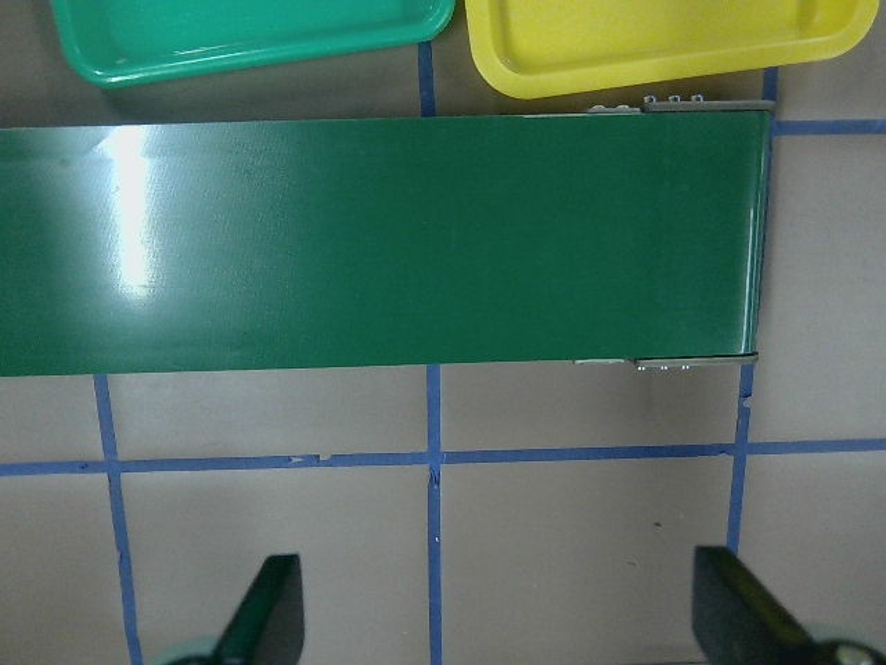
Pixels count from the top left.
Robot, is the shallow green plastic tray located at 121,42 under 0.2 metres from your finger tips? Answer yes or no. no
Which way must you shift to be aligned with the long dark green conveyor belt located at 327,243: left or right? left
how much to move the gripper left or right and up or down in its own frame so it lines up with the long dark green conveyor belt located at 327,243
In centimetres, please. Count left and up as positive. [8.5, 8.6]
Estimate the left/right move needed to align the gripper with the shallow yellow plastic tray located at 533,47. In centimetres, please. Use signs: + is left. -4.6
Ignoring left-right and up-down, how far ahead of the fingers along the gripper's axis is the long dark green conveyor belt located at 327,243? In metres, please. 0.242
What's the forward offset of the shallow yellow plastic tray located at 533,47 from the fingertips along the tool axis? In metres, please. 0.299
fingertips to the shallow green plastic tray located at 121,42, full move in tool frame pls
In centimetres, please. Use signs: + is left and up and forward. [22.9, 22.0, 29.1]
